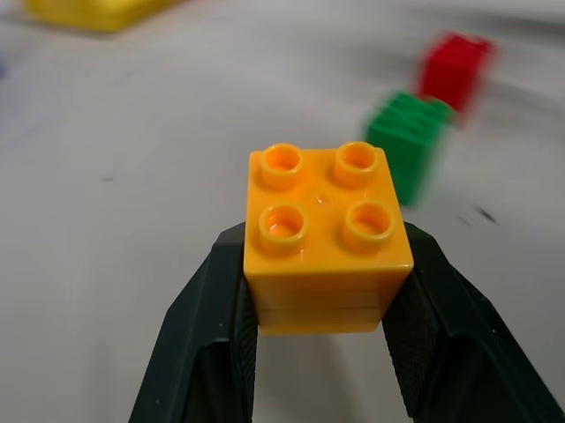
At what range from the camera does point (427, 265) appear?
0.070 metres

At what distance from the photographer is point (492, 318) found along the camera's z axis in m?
0.061

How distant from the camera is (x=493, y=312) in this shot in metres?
0.062

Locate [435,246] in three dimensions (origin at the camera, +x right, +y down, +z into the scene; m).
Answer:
(0.033, 0.007, 0.075)

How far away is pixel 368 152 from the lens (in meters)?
0.079

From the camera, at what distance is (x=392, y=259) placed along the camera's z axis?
0.068m

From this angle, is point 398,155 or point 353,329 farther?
point 398,155

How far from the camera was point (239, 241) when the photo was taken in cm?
8.2

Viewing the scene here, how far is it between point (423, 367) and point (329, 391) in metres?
0.045

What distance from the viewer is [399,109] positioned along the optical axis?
0.161m

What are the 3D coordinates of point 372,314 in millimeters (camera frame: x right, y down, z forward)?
(21, 24, 83)

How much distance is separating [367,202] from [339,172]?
0.035 feet

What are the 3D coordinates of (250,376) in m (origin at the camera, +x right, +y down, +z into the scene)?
(-0.007, 0.033, 0.070)

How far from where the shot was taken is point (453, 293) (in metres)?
0.064

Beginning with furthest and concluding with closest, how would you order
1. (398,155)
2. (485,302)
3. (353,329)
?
(398,155) → (353,329) → (485,302)

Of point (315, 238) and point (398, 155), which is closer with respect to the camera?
point (315, 238)

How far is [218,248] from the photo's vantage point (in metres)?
0.079

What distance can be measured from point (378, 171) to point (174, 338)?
0.177ft

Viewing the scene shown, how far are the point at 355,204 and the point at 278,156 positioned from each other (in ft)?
0.070

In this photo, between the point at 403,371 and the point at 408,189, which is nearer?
the point at 403,371

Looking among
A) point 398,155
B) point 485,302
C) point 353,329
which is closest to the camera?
point 485,302

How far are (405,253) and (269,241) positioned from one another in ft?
0.089
